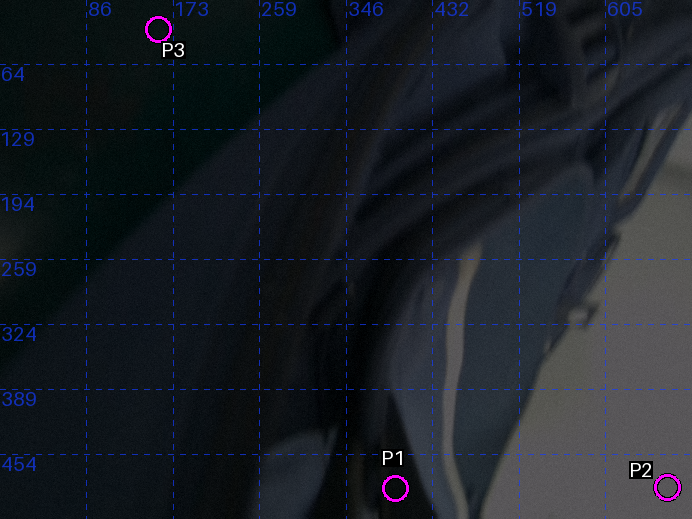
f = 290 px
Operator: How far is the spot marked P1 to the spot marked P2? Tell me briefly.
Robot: Close to 0.75 meters.
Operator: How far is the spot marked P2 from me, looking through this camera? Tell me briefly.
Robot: About 0.47 meters from the camera.
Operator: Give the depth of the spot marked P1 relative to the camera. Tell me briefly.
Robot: It's about 0.06 meters away.
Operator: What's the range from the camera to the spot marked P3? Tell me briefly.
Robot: About 0.06 meters from the camera.
